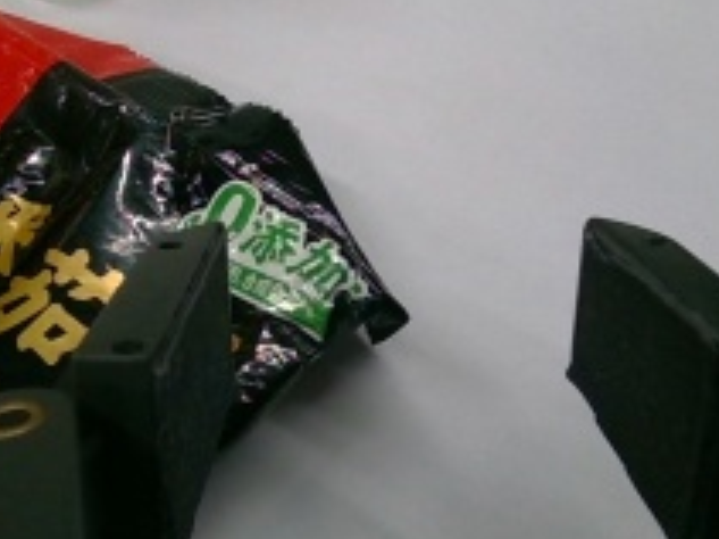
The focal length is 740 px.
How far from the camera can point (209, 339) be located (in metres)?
0.09

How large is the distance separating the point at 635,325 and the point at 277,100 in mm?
153

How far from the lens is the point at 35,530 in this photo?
2.10 inches

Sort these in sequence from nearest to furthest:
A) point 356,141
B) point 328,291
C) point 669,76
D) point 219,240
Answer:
1. point 219,240
2. point 328,291
3. point 356,141
4. point 669,76

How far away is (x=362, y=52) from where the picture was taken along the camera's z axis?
0.764ft

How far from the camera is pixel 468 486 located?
14.8 cm

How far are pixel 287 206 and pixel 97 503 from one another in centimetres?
8.9

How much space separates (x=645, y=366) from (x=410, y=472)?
7.5cm

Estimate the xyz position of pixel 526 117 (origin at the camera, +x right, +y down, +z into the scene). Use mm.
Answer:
(49, -45, 216)

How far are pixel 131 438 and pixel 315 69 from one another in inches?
6.93

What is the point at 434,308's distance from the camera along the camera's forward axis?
174mm

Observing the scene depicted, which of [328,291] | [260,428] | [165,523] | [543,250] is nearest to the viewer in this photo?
[165,523]

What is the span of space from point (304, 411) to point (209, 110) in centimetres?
7.5

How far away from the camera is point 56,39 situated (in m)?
0.20

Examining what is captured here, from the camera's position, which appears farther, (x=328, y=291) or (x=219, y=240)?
(x=328, y=291)

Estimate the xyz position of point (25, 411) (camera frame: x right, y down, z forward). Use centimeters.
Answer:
(-3.0, 1.3, 6.6)

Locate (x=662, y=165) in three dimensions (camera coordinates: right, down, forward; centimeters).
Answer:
(8.4, -2.9, 20.6)

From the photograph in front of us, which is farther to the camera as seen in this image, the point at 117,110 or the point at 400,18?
the point at 400,18

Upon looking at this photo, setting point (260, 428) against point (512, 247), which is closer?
point (260, 428)

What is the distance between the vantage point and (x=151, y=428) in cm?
6.8

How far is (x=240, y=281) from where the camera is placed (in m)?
0.14

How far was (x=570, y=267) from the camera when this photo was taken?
183 mm

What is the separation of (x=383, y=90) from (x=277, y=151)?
69 mm
